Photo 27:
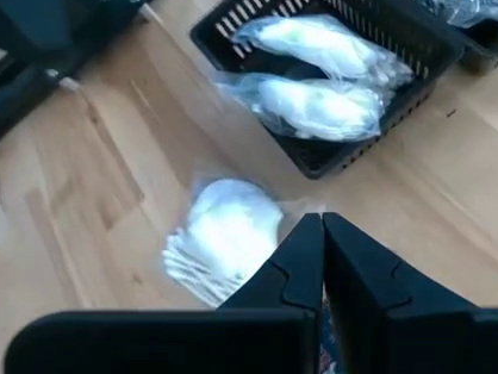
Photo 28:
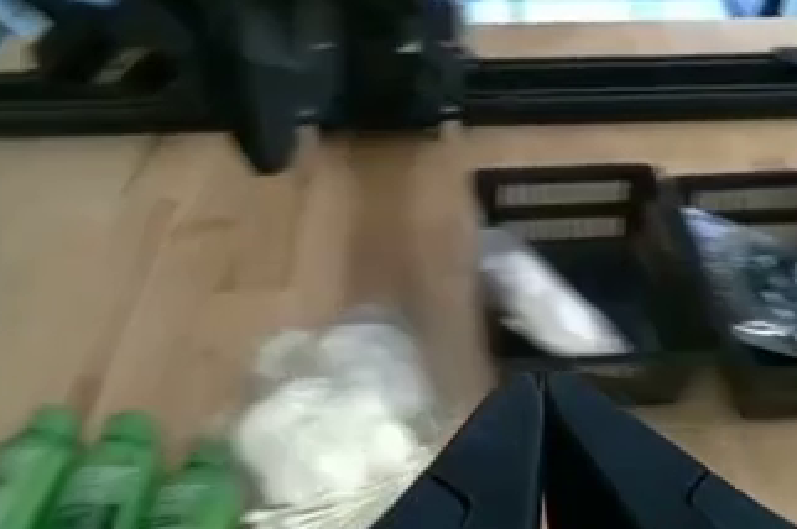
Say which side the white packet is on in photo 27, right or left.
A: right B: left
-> A
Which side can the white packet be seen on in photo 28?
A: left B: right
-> B
